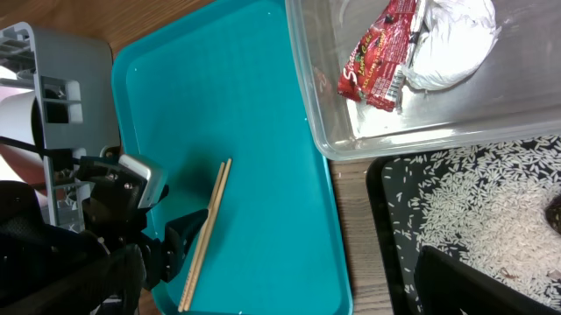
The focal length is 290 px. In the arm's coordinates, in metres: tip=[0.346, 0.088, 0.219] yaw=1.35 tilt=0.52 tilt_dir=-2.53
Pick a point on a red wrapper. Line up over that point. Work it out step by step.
Red wrapper: pixel (371, 80)
Spot straight below the gripper: (361, 172)
Error right in the image ≈ 0.008 m
Error up in the image ≈ 0.093 m
Image right, in the arm's axes = (cos(yaw), sin(yaw)) = (cos(1.35), sin(1.35)) = (0.219, 0.976)
Image up, in the arm's axes = (-sin(yaw), cos(yaw)) = (-0.976, 0.219)
Move = error right × image right + error up × image up = 0.008 × (0.219, 0.976) + 0.093 × (-0.976, 0.219) = (-0.089, 0.028) m
New position = tip + move = (0.346, 0.088) + (-0.089, 0.028) = (0.257, 0.116) m
Distance to move = √((-0.089)² + 0.028²) = 0.093 m
Lined up to begin with (within 0.02 m)? 0.093 ≥ 0.02, so no
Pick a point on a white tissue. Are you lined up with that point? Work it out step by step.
White tissue: pixel (454, 47)
Spot straight below the gripper: (361, 172)
Error right in the image ≈ 0.073 m
Error up in the image ≈ 0.111 m
Image right, in the arm's axes = (cos(yaw), sin(yaw)) = (cos(1.35), sin(1.35)) = (0.219, 0.976)
Image up, in the arm's axes = (-sin(yaw), cos(yaw)) = (-0.976, 0.219)
Move = error right × image right + error up × image up = 0.073 × (0.219, 0.976) + 0.111 × (-0.976, 0.219) = (-0.092, 0.096) m
New position = tip + move = (0.346, 0.088) + (-0.092, 0.096) = (0.254, 0.184) m
Distance to move = √((-0.092)² + 0.096²) = 0.133 m
Lined up (within 0.02 m)? 0.133 ≥ 0.02, so no
